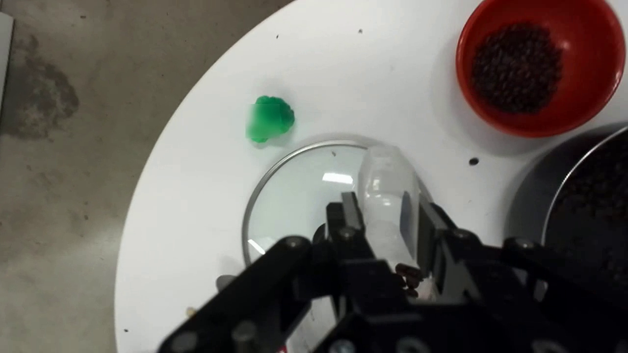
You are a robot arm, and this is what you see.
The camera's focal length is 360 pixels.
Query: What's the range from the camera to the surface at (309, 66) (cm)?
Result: approx. 45.8 centimeters
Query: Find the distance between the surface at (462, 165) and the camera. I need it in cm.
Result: approx. 44.2 centimeters
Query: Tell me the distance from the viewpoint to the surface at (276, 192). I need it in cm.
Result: approx. 46.9 centimeters
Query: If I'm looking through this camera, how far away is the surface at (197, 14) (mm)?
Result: approx. 1216 millimeters
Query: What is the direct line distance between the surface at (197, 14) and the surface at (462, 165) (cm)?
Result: approx. 110.1 centimeters
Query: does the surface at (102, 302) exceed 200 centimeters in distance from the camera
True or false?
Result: false
